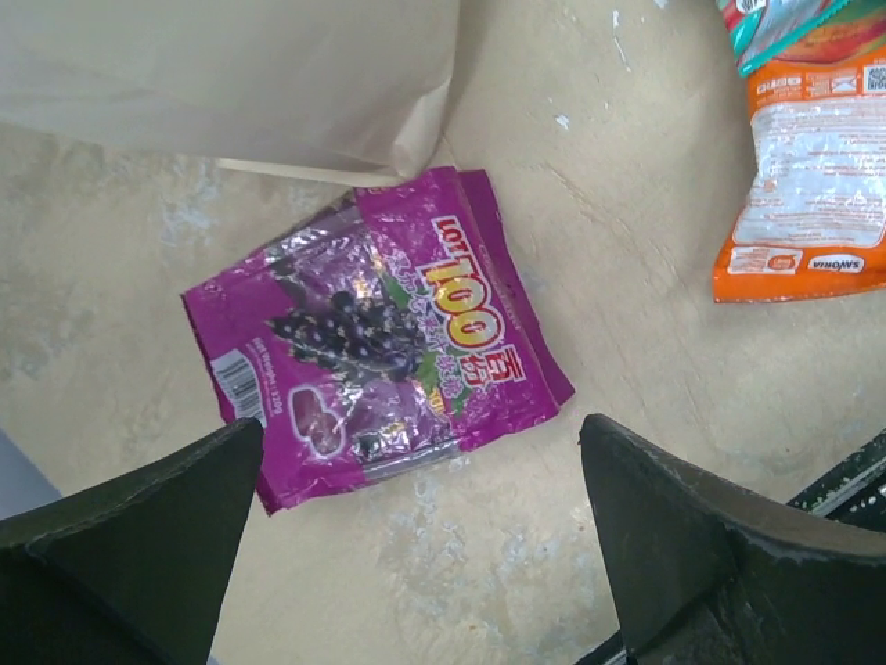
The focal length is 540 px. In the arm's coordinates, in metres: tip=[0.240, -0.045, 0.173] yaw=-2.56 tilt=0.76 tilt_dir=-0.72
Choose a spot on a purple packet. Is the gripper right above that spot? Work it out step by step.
Purple packet: at (377, 333)
Where the gripper would land: (484, 369)
Offset right in the picture ≈ -0.052 m
Offset up in the picture ≈ 0.015 m
Picture right, in the arm's axes = (cos(yaw), sin(yaw)) = (cos(-2.56), sin(-2.56)) = (-0.836, -0.549)
Picture up, in the arm's axes = (-sin(yaw), cos(yaw)) = (0.549, -0.836)
Move = offset right × picture right + offset up × picture up = -0.052 × (-0.836, -0.549) + 0.015 × (0.549, -0.836) = (0.052, 0.016) m
New position = tip + move = (0.240, -0.045) + (0.052, 0.016) = (0.292, -0.029) m
Length of the move = √(0.052² + 0.016²) = 0.054 m
Lined up (within 0.02 m)? 0.054 ≥ 0.02, so no
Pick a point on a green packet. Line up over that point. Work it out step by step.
Green packet: at (764, 27)
Where the gripper would land: (484, 369)
Offset right in the picture ≈ 0.114 m
Offset up in the picture ≈ 0.146 m
Picture right, in the arm's axes = (cos(yaw), sin(yaw)) = (cos(-2.56), sin(-2.56)) = (-0.836, -0.549)
Picture up, in the arm's axes = (-sin(yaw), cos(yaw)) = (0.549, -0.836)
Move = offset right × picture right + offset up × picture up = 0.114 × (-0.836, -0.549) + 0.146 × (0.549, -0.836) = (-0.015, -0.185) m
New position = tip + move = (0.240, -0.045) + (-0.015, -0.185) = (0.225, -0.230) m
Length of the move = √((-0.015)² + (-0.185)²) = 0.186 m
Already lined up (within 0.02 m)? 0.186 ≥ 0.02, so no
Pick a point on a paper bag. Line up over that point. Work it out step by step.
Paper bag: at (330, 89)
Where the gripper would land: (484, 369)
Offset right in the picture ≈ -0.055 m
Offset up in the picture ≈ 0.115 m
Picture right, in the arm's axes = (cos(yaw), sin(yaw)) = (cos(-2.56), sin(-2.56)) = (-0.836, -0.549)
Picture up, in the arm's axes = (-sin(yaw), cos(yaw)) = (0.549, -0.836)
Move = offset right × picture right + offset up × picture up = -0.055 × (-0.836, -0.549) + 0.115 × (0.549, -0.836) = (0.109, -0.066) m
New position = tip + move = (0.240, -0.045) + (0.109, -0.066) = (0.349, -0.111) m
Length of the move = √(0.109² + (-0.066)²) = 0.127 m
Already lined up (within 0.02 m)? 0.127 ≥ 0.02, so no
